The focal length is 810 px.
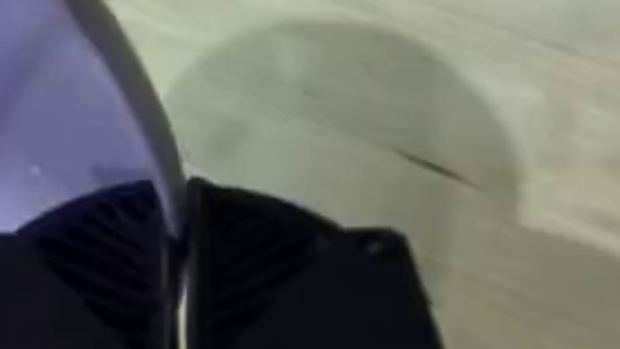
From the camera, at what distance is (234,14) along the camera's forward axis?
0.422 meters

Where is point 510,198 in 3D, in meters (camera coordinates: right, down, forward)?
(0.080, 0.009, 0.356)

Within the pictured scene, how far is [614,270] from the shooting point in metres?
0.338

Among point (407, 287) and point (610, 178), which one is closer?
point (407, 287)

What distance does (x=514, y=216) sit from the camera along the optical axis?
355 mm

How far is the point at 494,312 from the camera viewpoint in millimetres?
352

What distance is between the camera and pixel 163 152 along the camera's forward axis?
0.174 metres

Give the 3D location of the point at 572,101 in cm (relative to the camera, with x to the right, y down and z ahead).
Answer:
(10.4, -3.0, 35.2)

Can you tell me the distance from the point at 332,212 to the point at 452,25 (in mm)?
100

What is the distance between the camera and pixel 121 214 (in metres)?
0.173

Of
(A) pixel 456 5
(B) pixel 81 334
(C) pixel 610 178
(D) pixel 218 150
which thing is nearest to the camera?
(B) pixel 81 334

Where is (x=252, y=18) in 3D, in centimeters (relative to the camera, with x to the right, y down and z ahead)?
(-3.0, -8.1, 41.8)

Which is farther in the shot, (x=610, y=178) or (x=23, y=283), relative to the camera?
(x=610, y=178)

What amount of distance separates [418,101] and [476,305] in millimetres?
91

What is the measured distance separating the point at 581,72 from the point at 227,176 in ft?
0.544

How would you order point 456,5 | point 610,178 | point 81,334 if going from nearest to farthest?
point 81,334
point 610,178
point 456,5

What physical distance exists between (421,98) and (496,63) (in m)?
0.035

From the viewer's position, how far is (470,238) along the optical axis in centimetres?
36.0

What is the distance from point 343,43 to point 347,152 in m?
0.053

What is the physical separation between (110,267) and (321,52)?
25.3 centimetres

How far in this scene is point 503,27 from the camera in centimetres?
36.7

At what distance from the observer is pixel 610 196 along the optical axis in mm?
341

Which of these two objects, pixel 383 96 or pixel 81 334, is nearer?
pixel 81 334
